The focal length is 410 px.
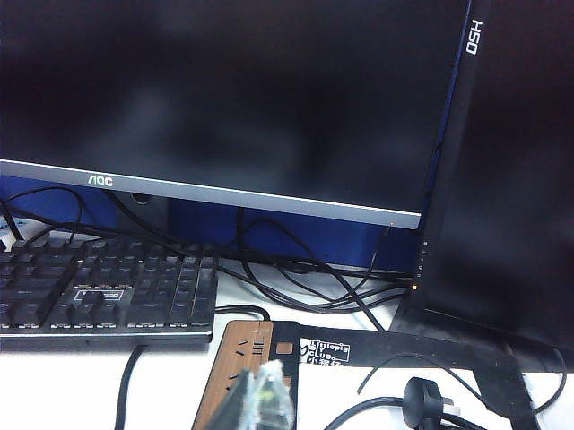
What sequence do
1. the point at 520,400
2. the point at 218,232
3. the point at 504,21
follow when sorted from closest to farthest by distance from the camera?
1. the point at 504,21
2. the point at 520,400
3. the point at 218,232

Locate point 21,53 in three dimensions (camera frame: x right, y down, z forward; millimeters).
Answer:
(-245, -146, 370)

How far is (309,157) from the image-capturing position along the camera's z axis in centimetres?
39.0

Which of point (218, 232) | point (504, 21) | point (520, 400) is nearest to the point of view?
point (504, 21)

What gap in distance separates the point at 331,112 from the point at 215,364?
0.793 ft

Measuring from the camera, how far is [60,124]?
389mm

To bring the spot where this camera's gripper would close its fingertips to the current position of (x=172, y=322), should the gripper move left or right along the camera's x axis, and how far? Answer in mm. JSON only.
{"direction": "left", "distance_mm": 100}

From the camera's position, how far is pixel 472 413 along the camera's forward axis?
0.348 meters

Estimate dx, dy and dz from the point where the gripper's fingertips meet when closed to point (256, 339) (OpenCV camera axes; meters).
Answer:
(-0.023, 0.077, 0.273)

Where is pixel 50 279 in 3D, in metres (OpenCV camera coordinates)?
(-0.235, 0.064, 0.398)

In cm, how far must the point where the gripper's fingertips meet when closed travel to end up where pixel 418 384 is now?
25.8

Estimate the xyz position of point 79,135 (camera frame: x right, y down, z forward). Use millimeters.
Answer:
(-203, -75, 392)

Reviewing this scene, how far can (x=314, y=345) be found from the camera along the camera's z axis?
415mm

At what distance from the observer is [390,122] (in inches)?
14.78

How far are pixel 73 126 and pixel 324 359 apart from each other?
328 mm

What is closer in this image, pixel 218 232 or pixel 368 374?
pixel 368 374

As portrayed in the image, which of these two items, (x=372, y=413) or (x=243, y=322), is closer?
(x=372, y=413)

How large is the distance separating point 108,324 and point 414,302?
0.311m

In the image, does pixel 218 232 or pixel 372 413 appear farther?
pixel 218 232

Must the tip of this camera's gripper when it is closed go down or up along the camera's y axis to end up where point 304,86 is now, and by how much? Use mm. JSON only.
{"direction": "up", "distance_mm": 152}

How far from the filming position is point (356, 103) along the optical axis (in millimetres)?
371

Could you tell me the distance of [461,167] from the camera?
1.243 ft

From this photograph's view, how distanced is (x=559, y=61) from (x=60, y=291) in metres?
0.484

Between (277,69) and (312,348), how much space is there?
0.270 metres

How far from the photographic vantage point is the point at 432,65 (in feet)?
1.166

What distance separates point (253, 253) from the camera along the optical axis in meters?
0.552

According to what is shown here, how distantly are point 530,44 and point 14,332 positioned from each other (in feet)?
1.619
